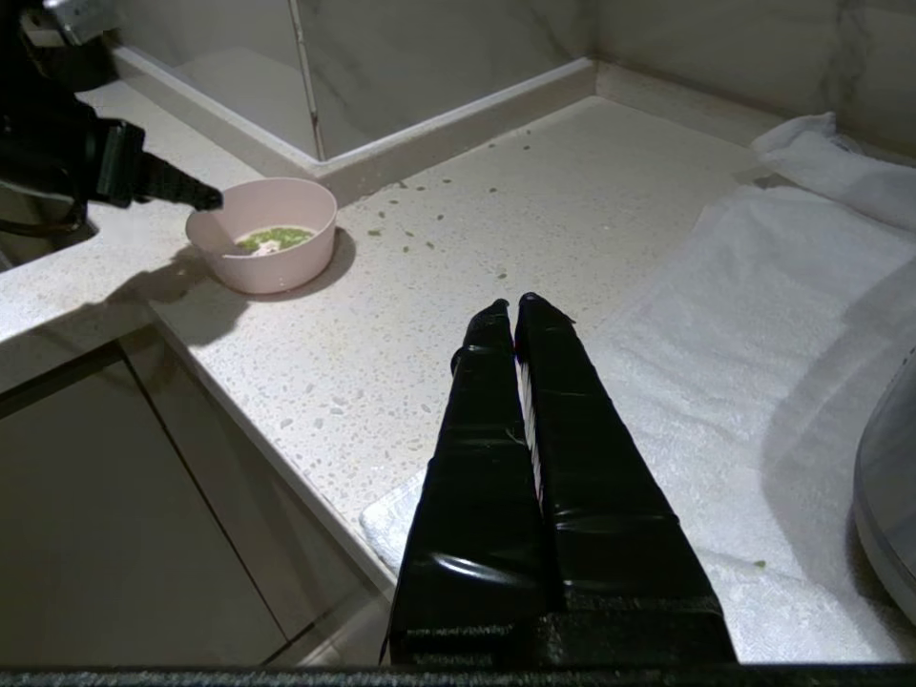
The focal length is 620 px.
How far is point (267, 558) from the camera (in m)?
0.84
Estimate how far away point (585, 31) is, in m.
0.74
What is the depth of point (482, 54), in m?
0.64
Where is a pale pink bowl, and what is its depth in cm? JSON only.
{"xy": [272, 201], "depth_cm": 55.7}
